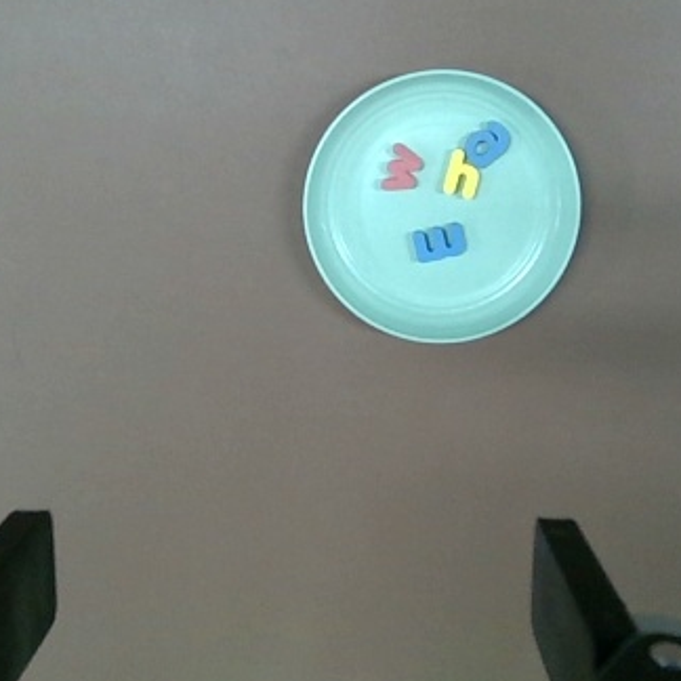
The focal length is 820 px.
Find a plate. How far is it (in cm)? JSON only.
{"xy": [440, 188], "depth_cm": 60.7}
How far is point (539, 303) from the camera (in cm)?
59.5
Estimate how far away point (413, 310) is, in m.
0.620
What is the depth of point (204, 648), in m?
0.698
